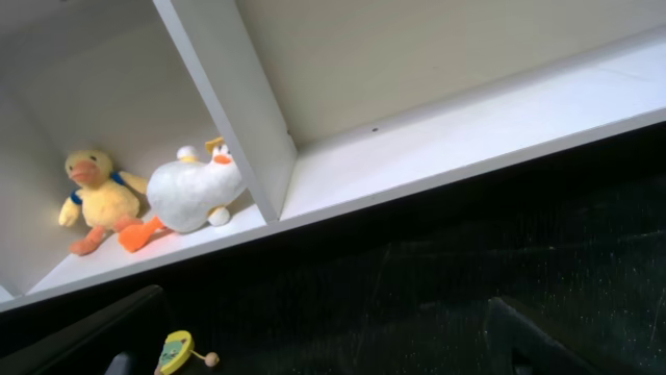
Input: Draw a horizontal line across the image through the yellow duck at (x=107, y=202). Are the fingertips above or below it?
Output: The fingertips appear below the yellow duck at (x=107, y=202) in the image.
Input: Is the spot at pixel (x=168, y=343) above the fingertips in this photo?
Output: No.
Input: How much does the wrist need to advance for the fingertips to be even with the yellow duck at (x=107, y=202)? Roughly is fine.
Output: 0.29 m along the approach axis.
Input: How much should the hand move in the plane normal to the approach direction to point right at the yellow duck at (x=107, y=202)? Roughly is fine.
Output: The in-plane displacement from the gripper axis to the yellow duck at (x=107, y=202) amounts to 0.29 m left and 0.14 m down.
